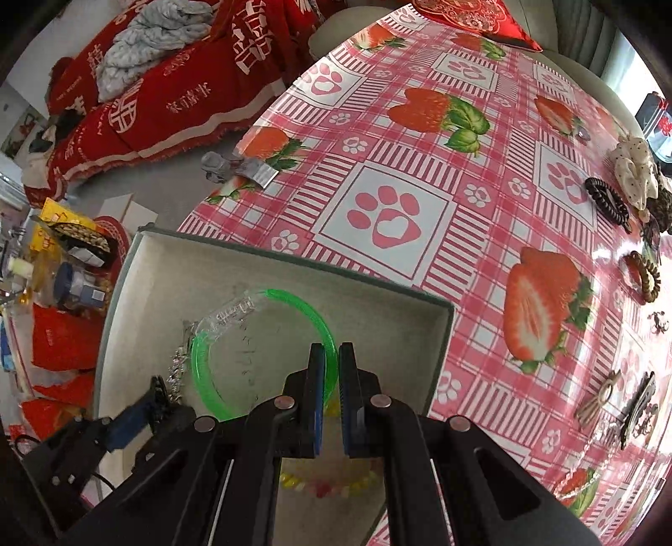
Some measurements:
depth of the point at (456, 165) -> That's 157 mm.
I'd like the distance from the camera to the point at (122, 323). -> Depth: 149 mm.
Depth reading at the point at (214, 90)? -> The depth is 630 mm.
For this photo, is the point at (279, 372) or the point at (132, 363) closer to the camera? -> The point at (279, 372), it seems.
